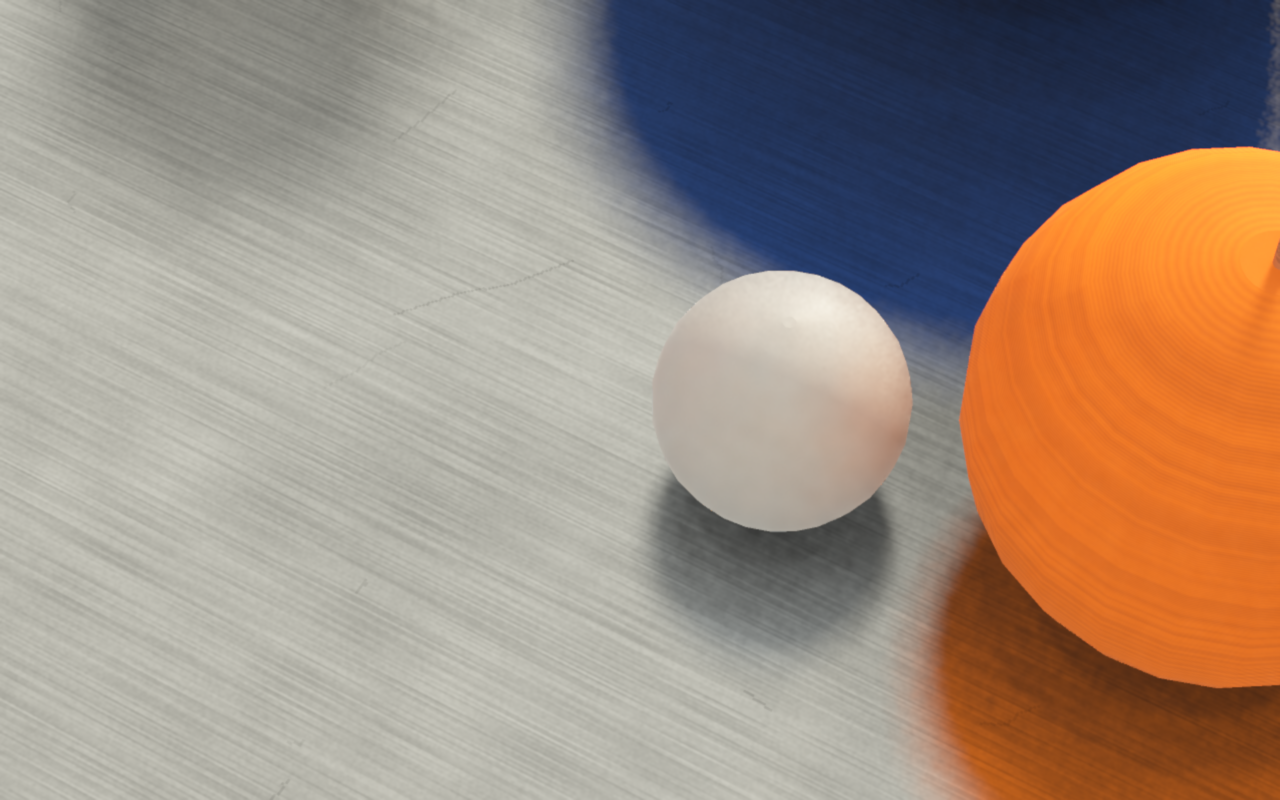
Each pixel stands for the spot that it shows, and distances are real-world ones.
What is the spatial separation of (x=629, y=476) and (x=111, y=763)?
92 mm

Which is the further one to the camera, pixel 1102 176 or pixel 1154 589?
pixel 1102 176

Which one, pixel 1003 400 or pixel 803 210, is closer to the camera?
pixel 1003 400

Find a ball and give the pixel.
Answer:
(781, 400)

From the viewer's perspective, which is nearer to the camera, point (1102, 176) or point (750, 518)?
point (750, 518)

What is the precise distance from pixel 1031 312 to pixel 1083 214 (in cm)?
1.8

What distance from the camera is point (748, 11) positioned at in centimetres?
53.4

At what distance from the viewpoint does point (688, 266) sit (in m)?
0.500

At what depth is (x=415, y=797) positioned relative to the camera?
1.448 ft

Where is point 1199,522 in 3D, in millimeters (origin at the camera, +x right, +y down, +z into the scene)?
(75, 16, 405)

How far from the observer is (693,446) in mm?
447

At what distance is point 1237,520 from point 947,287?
0.106 m

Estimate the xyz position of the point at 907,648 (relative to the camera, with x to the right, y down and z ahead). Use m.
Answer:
(0.041, 0.038, 0.458)

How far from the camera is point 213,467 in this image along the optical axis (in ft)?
1.557

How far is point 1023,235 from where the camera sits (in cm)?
50.5

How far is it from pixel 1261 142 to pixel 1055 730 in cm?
12.4

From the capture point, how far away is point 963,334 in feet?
1.617

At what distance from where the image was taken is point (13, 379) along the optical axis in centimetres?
48.4
